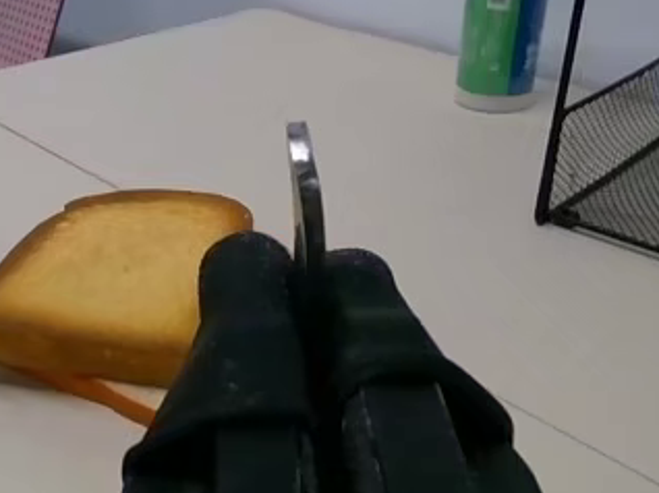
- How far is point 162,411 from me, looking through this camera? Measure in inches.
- Roughly 2.7 inches.
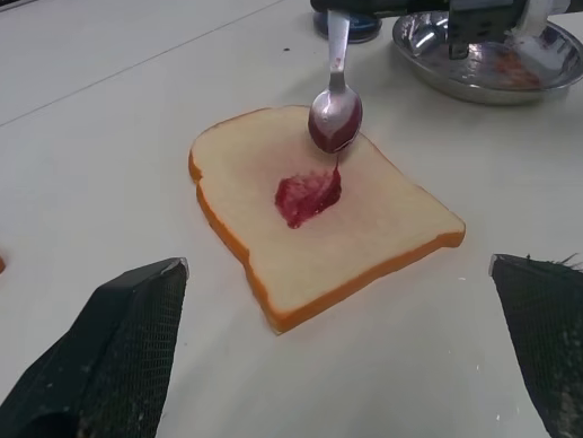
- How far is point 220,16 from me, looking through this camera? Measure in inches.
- Roughly 15.7 inches.
